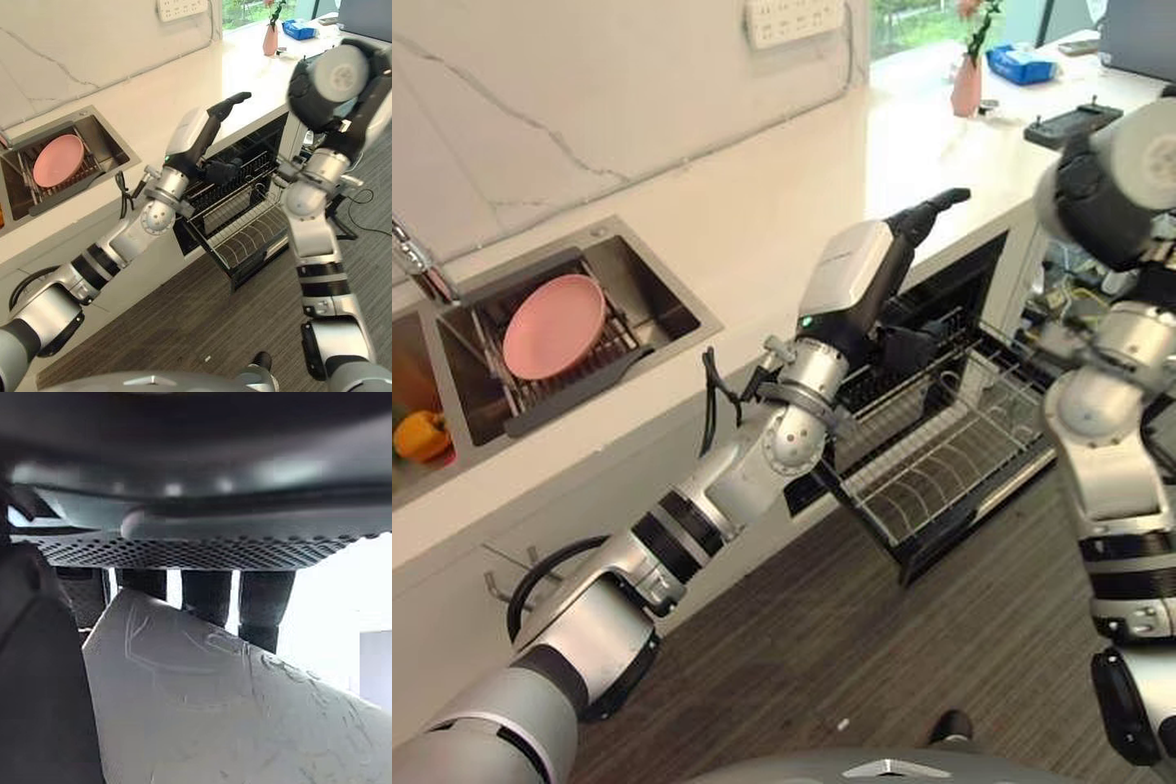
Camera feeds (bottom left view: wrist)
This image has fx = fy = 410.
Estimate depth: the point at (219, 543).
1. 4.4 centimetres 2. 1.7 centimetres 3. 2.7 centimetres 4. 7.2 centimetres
4

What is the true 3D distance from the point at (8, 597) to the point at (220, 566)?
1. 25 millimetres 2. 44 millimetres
2

